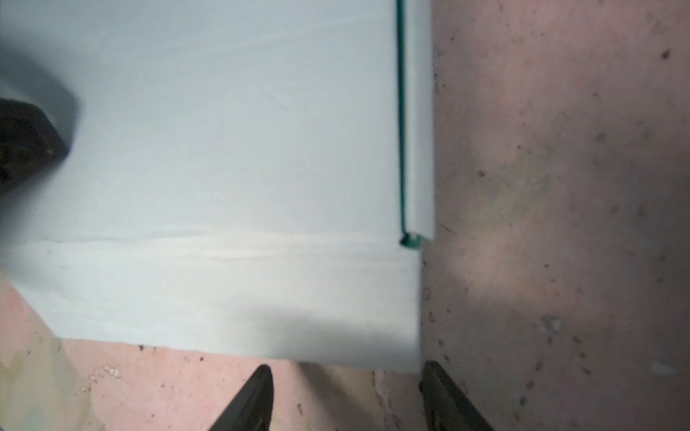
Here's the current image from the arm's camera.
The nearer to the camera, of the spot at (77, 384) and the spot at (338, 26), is the spot at (338, 26).
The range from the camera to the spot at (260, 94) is 7.1 centimeters.
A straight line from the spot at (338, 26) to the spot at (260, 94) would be 2.5 centimeters long.
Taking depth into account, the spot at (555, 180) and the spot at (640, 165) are 2.4 centimeters apart.
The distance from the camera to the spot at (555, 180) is 8.9 centimeters.
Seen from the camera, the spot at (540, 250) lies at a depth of 8.9 centimeters.
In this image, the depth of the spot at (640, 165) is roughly 8.4 centimeters.
